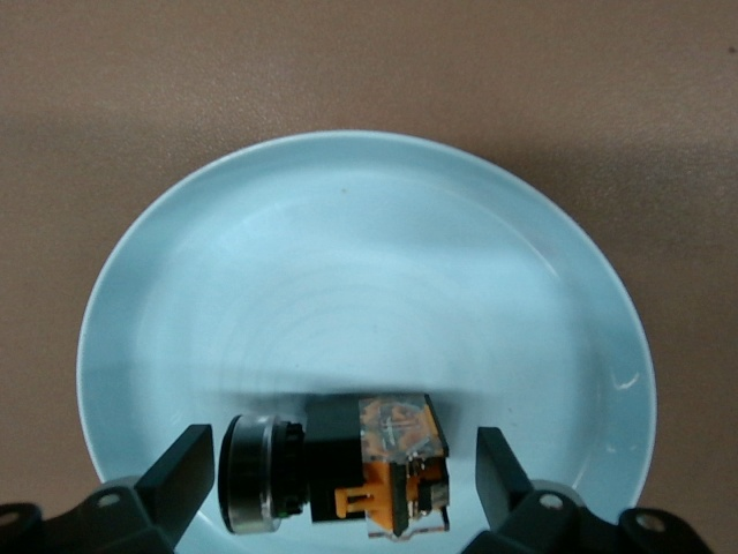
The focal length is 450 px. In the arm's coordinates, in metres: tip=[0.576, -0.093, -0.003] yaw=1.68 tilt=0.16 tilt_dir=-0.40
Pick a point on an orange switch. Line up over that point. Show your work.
Orange switch: pixel (347, 468)
Where the gripper would land: (344, 451)
Offset right in the image ≈ 0.006 m
Offset up in the image ≈ 0.016 m, after correcting for the viewing angle (in raw pixels, the point is below the landing spot)
Image right, in the arm's axes = (cos(yaw), sin(yaw)) = (cos(1.68), sin(1.68)) = (-0.109, 0.994)
Image up, in the arm's axes = (-sin(yaw), cos(yaw)) = (-0.994, -0.109)
Move = offset right * image right + offset up * image up = 0.006 * (-0.109, 0.994) + 0.016 * (-0.994, -0.109) = (-0.017, 0.004) m
Target = tip + move = (0.576, -0.093) + (-0.017, 0.004) = (0.559, -0.089) m
Length of the move = sqrt((-0.017)^2 + 0.004^2) = 0.017 m
Lined up already (within 0.02 m)? 0.017 < 0.02, so yes
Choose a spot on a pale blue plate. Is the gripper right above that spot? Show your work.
Pale blue plate: pixel (347, 255)
Where the gripper would land: (344, 451)
Offset right in the image ≈ 0.004 m
Offset up in the image ≈ 0.073 m
Image right, in the arm's axes = (cos(yaw), sin(yaw)) = (cos(1.68), sin(1.68)) = (-0.109, 0.994)
Image up, in the arm's axes = (-sin(yaw), cos(yaw)) = (-0.994, -0.109)
Move = offset right * image right + offset up * image up = 0.004 * (-0.109, 0.994) + 0.073 * (-0.994, -0.109) = (-0.073, -0.004) m
Target = tip + move = (0.576, -0.093) + (-0.073, -0.004) = (0.503, -0.097) m
Length of the move = sqrt((-0.073)^2 + (-0.004)^2) = 0.073 m
Lined up (within 0.02 m)? 0.073 >= 0.02, so no
